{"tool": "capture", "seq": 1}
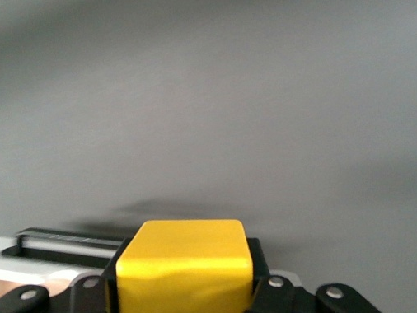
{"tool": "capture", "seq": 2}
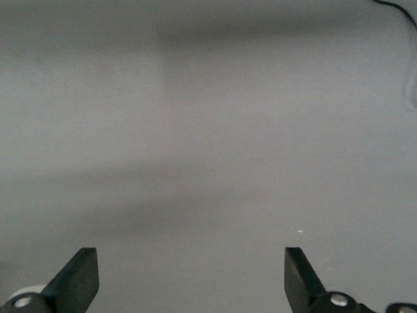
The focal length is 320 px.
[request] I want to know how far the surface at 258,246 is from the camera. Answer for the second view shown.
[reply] 0.541 m.
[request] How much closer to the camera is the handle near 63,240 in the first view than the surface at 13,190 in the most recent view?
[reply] 0.147 m.
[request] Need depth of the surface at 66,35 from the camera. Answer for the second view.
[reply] 0.472 m.
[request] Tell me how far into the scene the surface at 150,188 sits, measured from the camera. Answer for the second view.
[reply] 0.521 m.
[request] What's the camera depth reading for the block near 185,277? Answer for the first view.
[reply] 0.115 m.
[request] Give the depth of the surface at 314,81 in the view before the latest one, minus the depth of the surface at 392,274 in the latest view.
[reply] -0.154 m.
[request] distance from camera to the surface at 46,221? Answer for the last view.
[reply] 0.537 m.
